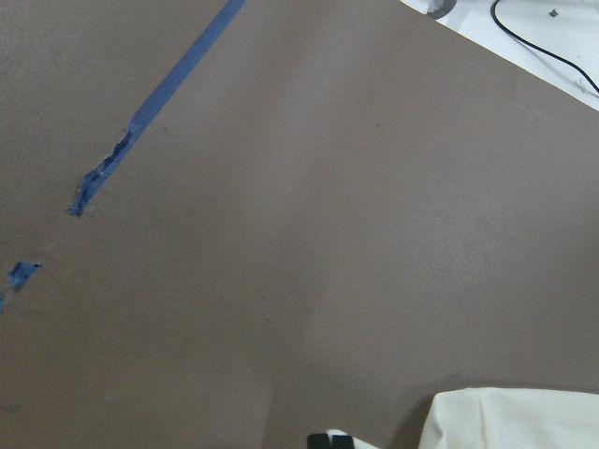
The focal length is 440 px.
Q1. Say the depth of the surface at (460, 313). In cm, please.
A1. 24.3 centimeters.

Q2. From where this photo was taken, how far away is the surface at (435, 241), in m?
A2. 0.257 meters.

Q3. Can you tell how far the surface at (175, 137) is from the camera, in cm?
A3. 24.4 centimeters.

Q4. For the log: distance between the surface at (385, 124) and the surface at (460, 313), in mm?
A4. 125 millimeters.

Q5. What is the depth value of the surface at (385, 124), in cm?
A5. 28.1 centimeters.

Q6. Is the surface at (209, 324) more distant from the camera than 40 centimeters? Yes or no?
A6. No.

